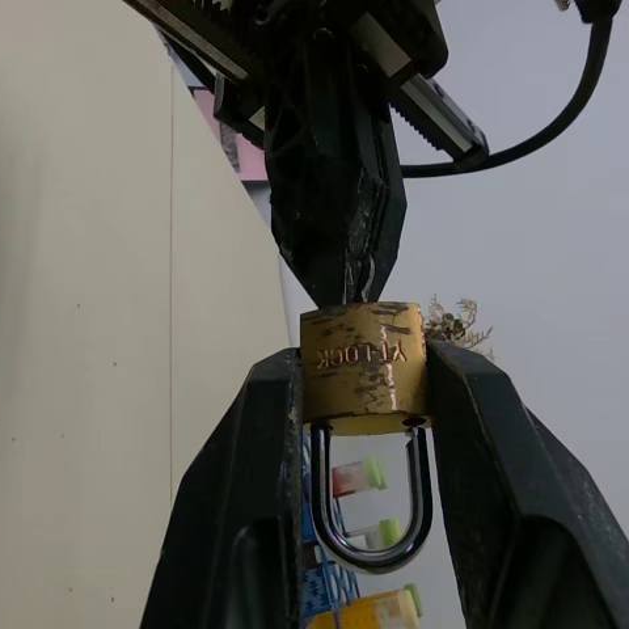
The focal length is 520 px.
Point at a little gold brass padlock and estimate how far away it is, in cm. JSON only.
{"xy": [363, 350], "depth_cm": 9.4}
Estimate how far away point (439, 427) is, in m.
0.088
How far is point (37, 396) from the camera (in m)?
0.265
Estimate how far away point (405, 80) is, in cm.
12.9
